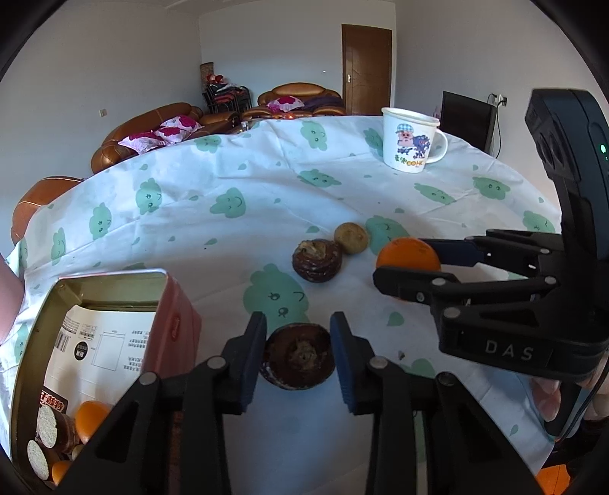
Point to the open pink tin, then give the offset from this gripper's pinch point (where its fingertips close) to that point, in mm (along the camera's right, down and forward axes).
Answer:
[114,343], offset (-146, 31, 4)

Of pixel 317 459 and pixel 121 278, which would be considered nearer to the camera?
pixel 317 459

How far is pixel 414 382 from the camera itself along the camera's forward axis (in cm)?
6.8

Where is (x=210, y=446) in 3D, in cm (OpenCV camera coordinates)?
(-2.2, 4.7, 4.2)

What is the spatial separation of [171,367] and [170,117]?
3.434 meters

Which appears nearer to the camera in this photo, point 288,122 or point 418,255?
point 418,255

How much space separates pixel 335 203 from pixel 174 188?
230 mm

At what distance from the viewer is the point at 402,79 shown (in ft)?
9.062

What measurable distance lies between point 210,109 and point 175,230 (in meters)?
4.283

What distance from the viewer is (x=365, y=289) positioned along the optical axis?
17.1 cm

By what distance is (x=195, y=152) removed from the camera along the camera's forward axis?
30.1 centimetres

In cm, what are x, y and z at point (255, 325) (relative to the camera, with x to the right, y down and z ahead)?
(-2.0, 3.0, 10.4)

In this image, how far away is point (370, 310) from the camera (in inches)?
6.19

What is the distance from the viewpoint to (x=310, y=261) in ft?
0.553

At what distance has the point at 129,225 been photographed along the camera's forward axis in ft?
0.831

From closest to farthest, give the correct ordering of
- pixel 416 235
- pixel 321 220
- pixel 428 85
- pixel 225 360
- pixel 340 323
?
pixel 225 360
pixel 340 323
pixel 416 235
pixel 321 220
pixel 428 85

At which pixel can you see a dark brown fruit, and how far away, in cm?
[299,362], 10.8 cm

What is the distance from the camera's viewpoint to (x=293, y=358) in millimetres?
108

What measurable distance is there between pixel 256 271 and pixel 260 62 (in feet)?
14.934
